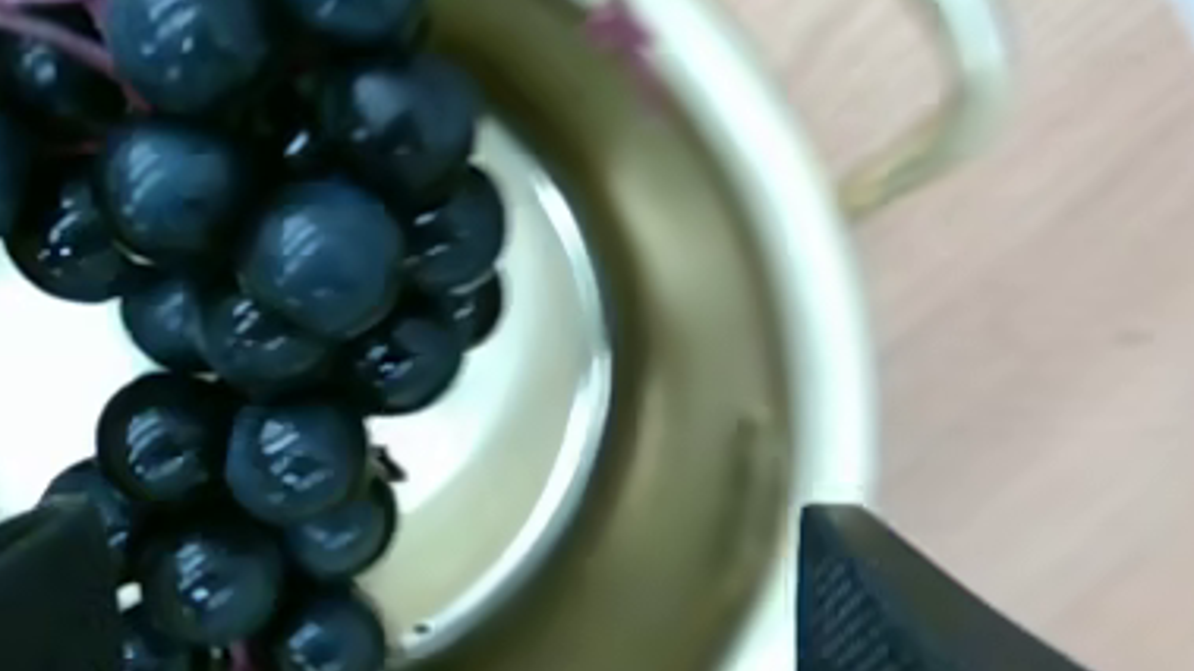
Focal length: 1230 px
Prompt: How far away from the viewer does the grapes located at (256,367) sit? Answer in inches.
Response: approx. 6 inches

